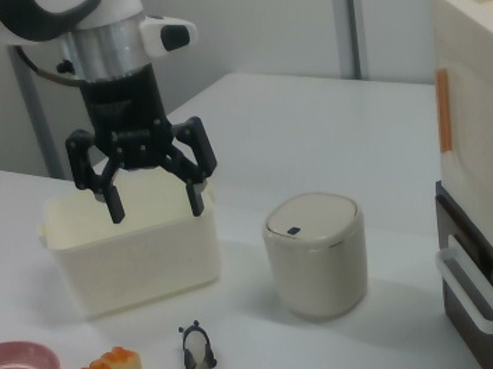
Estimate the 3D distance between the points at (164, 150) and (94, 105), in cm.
8.3
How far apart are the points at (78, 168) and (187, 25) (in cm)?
19.0
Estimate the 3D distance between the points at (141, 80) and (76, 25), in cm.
8.0
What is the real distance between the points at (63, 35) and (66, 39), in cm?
0.4
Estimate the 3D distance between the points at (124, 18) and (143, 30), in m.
0.023
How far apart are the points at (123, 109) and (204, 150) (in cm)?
9.3
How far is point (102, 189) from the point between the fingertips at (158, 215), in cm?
6.5
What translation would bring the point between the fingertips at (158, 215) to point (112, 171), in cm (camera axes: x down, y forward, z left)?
-4.4, -4.2, 4.0
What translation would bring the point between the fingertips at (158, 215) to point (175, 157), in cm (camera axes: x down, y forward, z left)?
-6.0, -3.4, -2.5
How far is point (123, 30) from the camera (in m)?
0.792
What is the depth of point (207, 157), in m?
0.890
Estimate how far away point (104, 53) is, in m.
0.792
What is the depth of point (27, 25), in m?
0.700
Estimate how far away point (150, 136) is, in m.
0.865
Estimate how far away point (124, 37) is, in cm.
79.5
